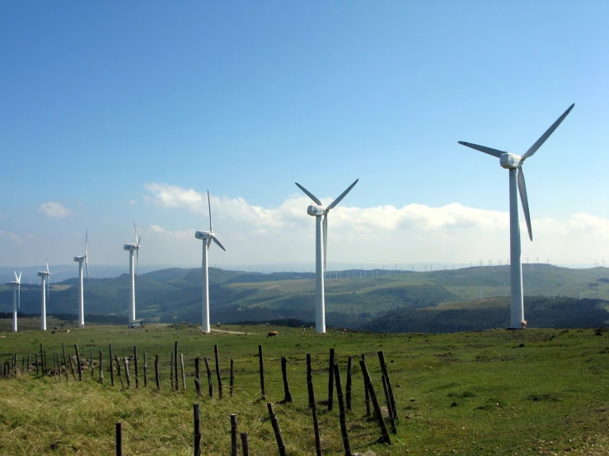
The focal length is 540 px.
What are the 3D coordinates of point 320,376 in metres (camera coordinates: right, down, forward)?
(1.03, 9.78, 35.25)

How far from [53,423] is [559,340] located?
41.9 metres

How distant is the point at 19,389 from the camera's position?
27531mm

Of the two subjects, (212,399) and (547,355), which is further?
(547,355)

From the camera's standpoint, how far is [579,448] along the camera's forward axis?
17.0 m

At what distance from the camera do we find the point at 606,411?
67.9 feet

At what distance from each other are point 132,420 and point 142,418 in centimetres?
43

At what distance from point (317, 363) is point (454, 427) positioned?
68.6ft

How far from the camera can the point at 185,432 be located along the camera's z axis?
66.2ft

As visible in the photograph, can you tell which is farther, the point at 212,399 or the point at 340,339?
the point at 340,339

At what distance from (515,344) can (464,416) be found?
25521mm

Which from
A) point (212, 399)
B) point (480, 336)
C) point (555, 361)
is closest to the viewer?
point (212, 399)

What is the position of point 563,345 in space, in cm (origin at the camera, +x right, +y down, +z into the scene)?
(2072, 940, 4294)

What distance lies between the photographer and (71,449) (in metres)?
17.6

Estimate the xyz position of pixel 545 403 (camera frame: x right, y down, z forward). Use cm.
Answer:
(1061, 773, 2356)

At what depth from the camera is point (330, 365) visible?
24625 millimetres

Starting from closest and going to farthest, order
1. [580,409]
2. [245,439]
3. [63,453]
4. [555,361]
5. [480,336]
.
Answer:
[245,439] < [63,453] < [580,409] < [555,361] < [480,336]

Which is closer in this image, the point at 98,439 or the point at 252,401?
the point at 98,439

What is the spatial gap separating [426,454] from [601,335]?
37.9 meters

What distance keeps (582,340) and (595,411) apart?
27.2 meters

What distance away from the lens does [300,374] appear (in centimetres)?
3669

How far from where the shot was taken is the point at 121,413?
21.9 metres

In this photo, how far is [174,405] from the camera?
24.6m
